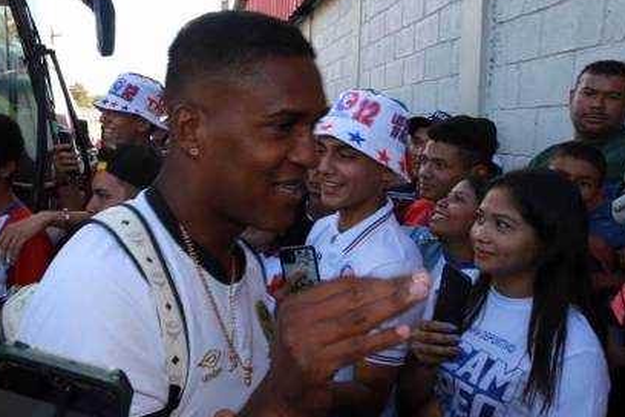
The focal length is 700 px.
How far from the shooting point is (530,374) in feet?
6.62

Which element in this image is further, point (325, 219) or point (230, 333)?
point (325, 219)

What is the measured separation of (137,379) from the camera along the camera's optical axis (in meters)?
1.08

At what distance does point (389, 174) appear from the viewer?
9.25ft

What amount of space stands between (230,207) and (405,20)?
6557 mm

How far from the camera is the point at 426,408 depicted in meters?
2.21

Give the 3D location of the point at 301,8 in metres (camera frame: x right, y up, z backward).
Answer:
(-0.26, 3.75, -13.26)

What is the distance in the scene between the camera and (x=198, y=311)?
1274 millimetres

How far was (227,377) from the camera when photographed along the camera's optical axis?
131cm

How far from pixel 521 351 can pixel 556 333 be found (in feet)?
0.34

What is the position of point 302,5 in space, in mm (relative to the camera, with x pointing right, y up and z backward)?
(-225, 3704, -12914)

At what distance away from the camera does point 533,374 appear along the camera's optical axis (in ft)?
6.59

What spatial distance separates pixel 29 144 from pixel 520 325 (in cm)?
301

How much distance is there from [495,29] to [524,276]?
143 inches

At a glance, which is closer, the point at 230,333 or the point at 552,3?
the point at 230,333

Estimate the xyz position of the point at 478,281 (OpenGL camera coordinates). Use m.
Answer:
(0.51, -0.23, -2.36)

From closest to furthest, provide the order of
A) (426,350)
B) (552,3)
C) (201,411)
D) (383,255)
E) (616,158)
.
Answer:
1. (201,411)
2. (426,350)
3. (383,255)
4. (616,158)
5. (552,3)

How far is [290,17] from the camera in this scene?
14.4 metres

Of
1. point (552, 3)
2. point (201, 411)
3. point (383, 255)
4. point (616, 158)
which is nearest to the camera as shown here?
point (201, 411)

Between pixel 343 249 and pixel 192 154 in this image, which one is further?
pixel 343 249

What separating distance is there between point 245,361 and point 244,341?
0.04 metres

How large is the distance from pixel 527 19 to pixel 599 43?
2.85ft

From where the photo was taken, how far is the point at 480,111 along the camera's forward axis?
552 cm
